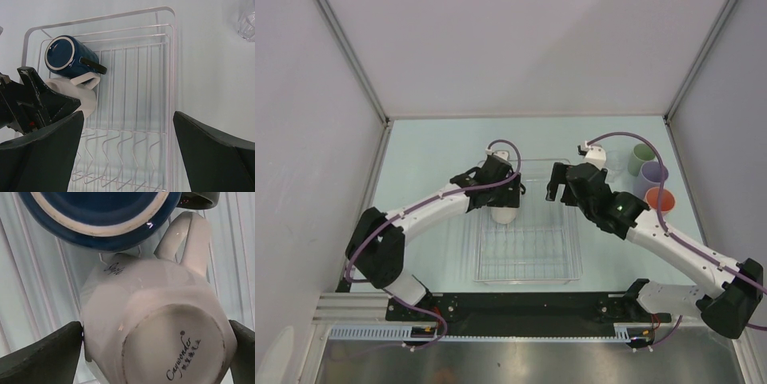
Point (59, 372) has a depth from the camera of 12 centimeters.
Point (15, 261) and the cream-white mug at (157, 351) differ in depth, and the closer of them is the cream-white mug at (157, 351).
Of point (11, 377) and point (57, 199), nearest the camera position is point (11, 377).
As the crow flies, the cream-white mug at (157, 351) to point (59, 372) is 5 centimeters.
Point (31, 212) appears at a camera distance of 13 centimeters.
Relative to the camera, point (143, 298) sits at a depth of 10 centimeters.
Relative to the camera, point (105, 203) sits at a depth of 12 centimeters.
